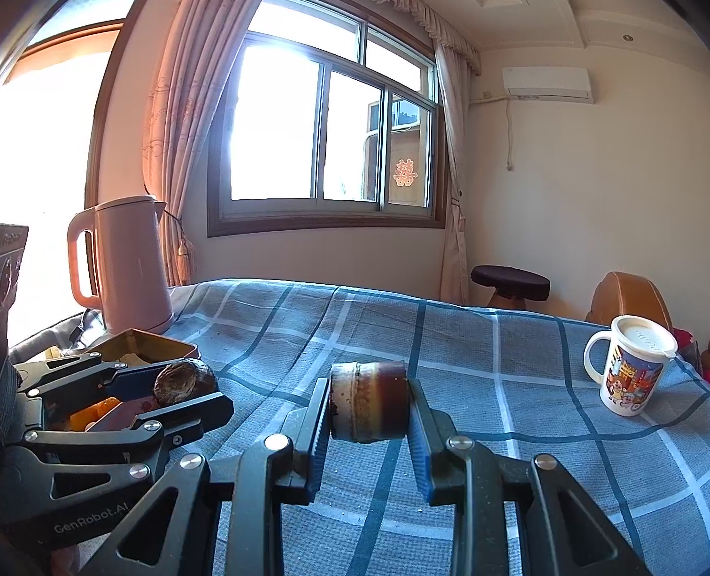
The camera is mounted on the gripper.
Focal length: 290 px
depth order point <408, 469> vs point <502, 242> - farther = point <502, 242>
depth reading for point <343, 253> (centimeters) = 163.4
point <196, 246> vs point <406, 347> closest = point <406, 347>
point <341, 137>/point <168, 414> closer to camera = point <168, 414>
